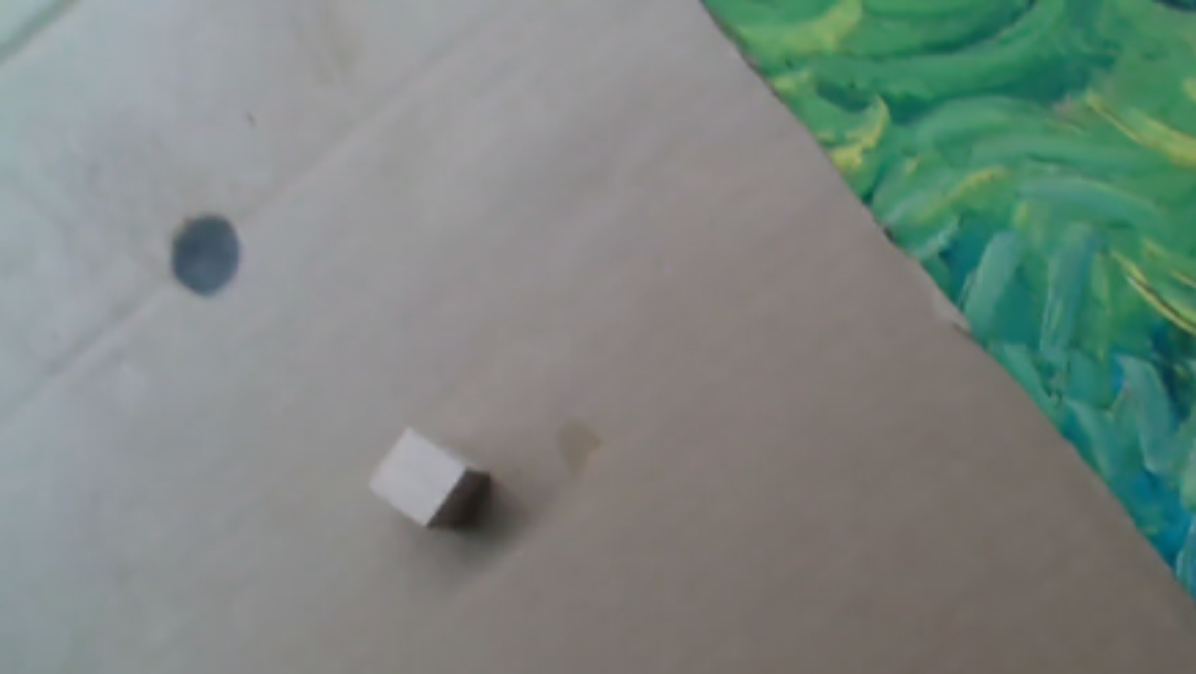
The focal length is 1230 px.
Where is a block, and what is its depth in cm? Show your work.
Location: (428, 483)
Edge pixels: (387, 458), (475, 513)
Size in pixels = √((475 - 387)² + (513 - 458)²) = 104 px
Physical size ≈ 2.9 cm
Distance from the camera = focal length · physical size / size in pixels = 1230 · 2.9 / 104 = 34.3 cm
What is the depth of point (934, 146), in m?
0.345
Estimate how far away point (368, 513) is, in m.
0.350
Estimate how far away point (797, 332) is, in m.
0.341
